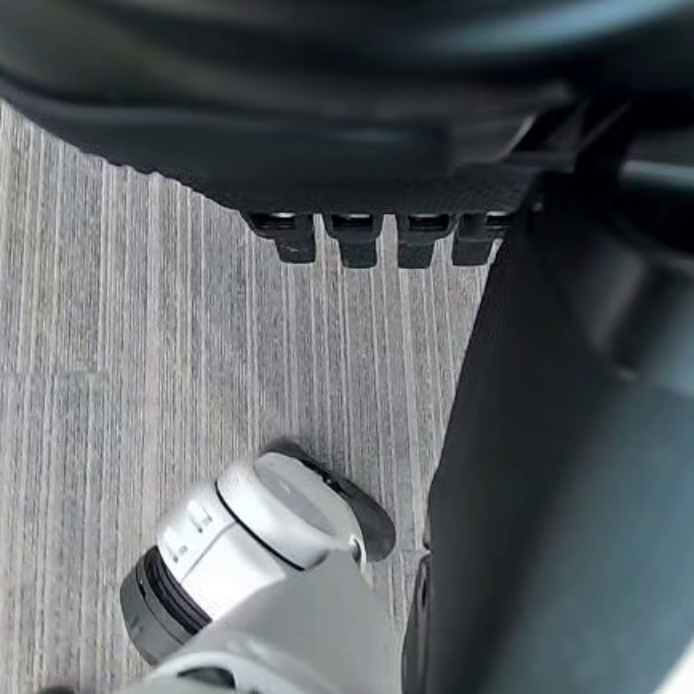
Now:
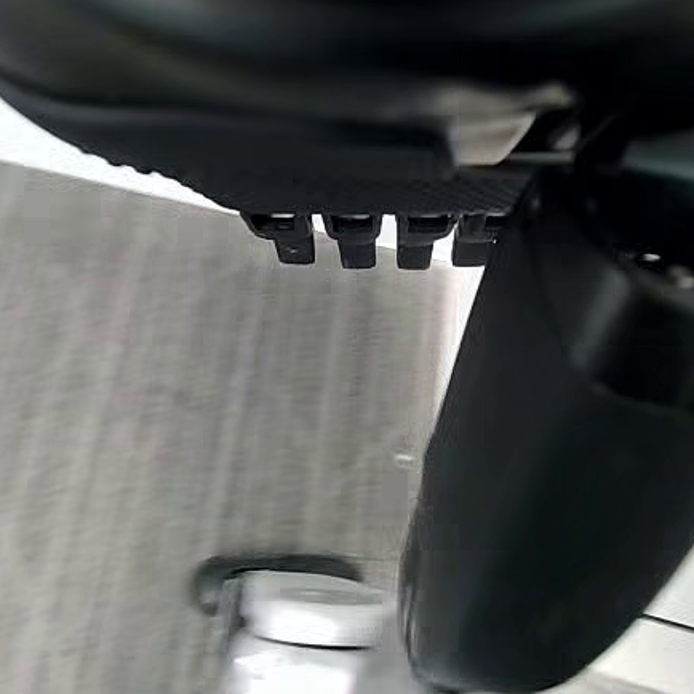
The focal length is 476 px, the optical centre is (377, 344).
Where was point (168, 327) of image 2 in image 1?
hidden
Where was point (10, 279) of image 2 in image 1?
hidden
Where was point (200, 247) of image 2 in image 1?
hidden
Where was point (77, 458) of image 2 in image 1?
[297, 317]
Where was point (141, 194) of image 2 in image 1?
hidden
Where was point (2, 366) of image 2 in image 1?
[216, 247]
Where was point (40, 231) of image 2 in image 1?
hidden
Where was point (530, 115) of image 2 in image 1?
on the gripper
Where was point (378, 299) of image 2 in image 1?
hidden
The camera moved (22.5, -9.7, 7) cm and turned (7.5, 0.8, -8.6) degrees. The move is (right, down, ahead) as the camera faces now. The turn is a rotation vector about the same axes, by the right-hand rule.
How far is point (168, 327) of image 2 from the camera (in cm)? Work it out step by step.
Same point in image 1: hidden, so can't triangulate
Estimated depth ≈ 58.9 cm
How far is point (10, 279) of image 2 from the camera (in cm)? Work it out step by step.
Same point in image 1: hidden, so can't triangulate
Estimated depth ≈ 55.3 cm
